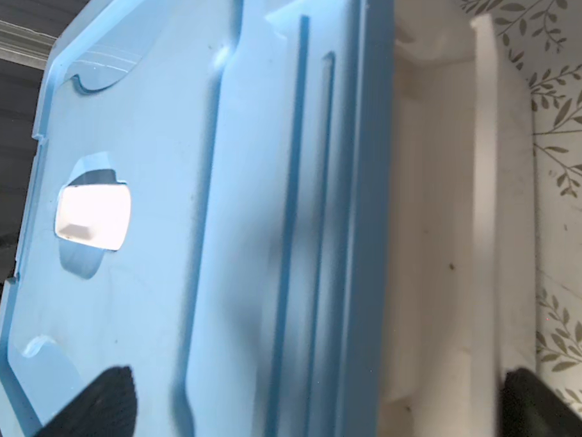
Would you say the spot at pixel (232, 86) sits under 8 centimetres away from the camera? no
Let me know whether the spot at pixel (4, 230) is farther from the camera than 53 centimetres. yes
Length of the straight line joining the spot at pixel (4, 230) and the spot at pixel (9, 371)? The spot at pixel (4, 230) and the spot at pixel (9, 371) sit about 55 centimetres from each other.
